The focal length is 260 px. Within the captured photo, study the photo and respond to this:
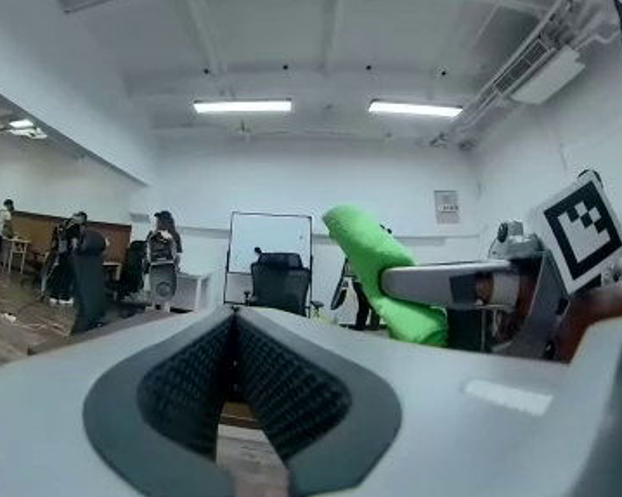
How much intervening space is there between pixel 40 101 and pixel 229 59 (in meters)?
2.135

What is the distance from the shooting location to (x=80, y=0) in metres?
1.053

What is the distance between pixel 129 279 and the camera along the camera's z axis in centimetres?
339.0

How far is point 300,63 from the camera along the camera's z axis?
2619mm

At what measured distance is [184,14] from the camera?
5.534 feet

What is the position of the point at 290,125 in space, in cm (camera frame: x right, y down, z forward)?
(-25.4, -188.2, 375.7)

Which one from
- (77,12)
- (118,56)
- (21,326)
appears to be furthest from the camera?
(118,56)

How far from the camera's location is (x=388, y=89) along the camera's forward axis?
3.139 meters

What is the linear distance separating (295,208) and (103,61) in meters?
3.361

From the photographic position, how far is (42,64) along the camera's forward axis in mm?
1090

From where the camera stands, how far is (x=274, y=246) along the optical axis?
145.62 inches

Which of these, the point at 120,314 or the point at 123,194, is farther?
the point at 123,194

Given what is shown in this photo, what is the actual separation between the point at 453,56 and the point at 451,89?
56.2cm

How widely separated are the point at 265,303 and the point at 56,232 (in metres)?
3.276

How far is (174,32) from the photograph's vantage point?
1864 millimetres

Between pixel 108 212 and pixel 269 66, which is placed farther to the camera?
pixel 108 212

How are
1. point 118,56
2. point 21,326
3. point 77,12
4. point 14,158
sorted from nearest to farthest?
point 77,12 → point 21,326 → point 118,56 → point 14,158

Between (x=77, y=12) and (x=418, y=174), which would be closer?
(x=77, y=12)

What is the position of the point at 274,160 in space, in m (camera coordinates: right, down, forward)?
(-0.538, -1.391, 3.968)

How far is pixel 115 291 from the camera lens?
3287 millimetres

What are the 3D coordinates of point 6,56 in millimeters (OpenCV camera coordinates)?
(-2239, -1361, 721)

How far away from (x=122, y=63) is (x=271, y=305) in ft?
11.170

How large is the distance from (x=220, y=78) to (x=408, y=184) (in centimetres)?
325.7
